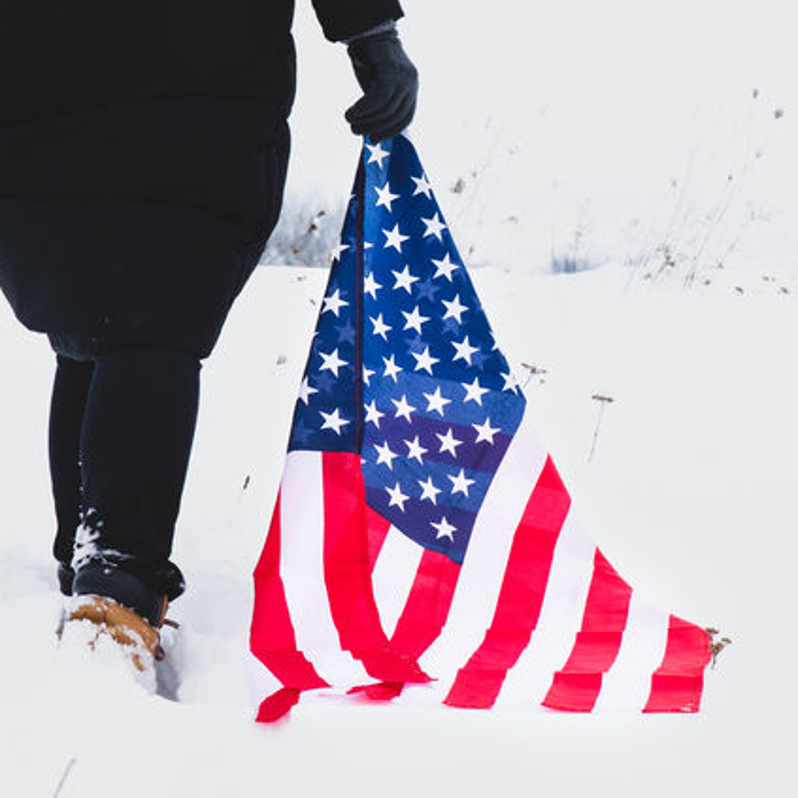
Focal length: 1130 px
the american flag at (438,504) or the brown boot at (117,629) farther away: american flag
